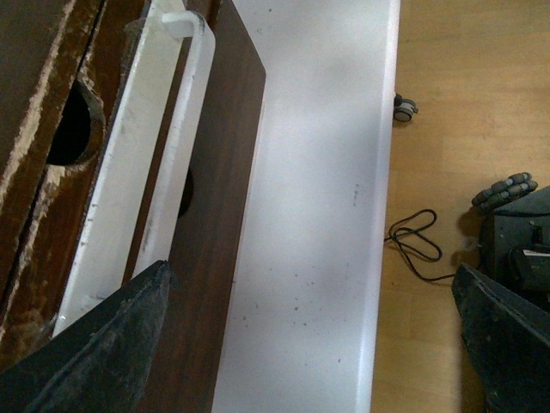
Q1. How far across, left or right, is the handle at <130, 172> from the jaws? Roughly is fine.
A1. left by 8 cm

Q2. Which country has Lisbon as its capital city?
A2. Portugal

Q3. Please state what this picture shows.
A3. The picture shows a tilted close view of worn dark brown wooden furniture with a white handle, beside a white surface and a light wooden floor.

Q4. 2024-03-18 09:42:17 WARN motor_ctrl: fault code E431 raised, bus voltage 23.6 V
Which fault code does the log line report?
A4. The log line reports fault code E431.

Q5. how far ahead of the gripper tips is the handle at <130, 172> along its axis
Roughly is fine.
A5. about 8 cm

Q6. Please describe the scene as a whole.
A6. Worn dark brown wooden panels with a white handle and round holes occupy the left side, next to a long white surface marked with small dark specks. On the right, a light wooden floor holds a coiled black cable, a small caster wheel and a dark device with a rollered wheel. Dark gripper fingers extend into the view from the lower corners.

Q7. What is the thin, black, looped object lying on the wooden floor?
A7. A black cable

